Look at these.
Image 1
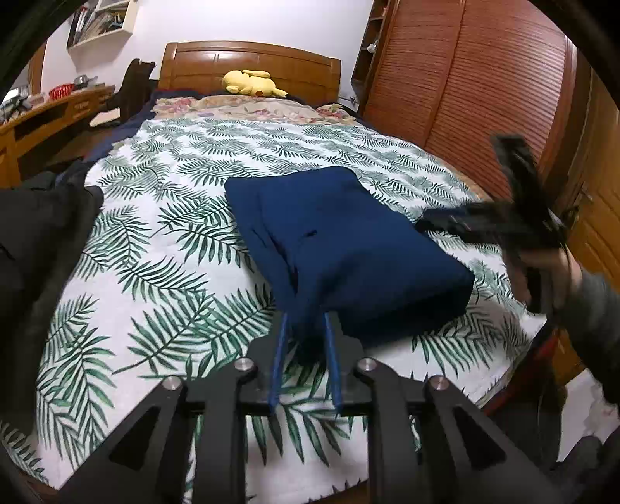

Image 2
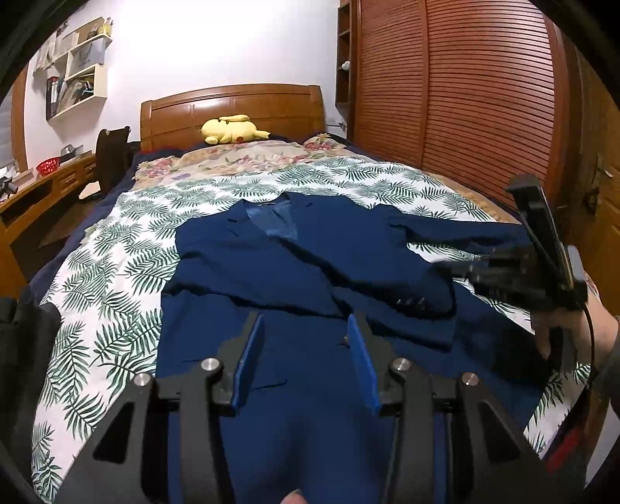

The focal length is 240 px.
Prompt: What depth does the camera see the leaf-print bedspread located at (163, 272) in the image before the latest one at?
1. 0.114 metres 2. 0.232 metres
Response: 2

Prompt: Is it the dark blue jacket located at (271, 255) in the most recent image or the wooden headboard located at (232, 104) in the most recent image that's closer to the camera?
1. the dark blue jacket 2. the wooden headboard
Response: 1

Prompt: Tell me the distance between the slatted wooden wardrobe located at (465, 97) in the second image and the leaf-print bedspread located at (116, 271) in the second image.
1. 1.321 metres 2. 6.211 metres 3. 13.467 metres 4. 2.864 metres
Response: 1

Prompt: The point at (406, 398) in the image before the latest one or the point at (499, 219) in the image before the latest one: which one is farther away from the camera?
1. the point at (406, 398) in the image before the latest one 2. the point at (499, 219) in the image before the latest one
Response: 2

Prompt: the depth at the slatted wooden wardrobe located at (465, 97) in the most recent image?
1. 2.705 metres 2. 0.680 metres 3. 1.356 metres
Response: 2

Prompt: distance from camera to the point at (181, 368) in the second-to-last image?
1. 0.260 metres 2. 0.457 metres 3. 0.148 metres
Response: 3

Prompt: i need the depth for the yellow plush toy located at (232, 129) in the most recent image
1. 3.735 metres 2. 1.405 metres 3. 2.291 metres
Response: 2

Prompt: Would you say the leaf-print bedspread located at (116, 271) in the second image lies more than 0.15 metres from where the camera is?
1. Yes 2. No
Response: 1

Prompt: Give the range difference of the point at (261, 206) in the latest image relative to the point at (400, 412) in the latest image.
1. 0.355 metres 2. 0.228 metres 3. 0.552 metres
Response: 3

